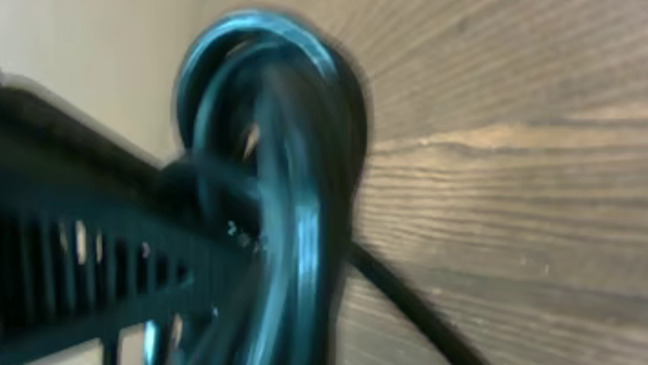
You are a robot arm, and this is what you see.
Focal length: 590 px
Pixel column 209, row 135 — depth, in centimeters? I'd say 13.3 cm.
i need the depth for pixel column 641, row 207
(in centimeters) It's roughly 21.5 cm from the lens.
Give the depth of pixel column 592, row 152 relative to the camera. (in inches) Looks like 9.5 in.
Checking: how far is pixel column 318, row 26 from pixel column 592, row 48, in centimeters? Best guess: 30.7 cm.
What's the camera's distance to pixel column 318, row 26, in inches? The depth is 20.8 in.
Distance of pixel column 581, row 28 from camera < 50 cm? Yes.
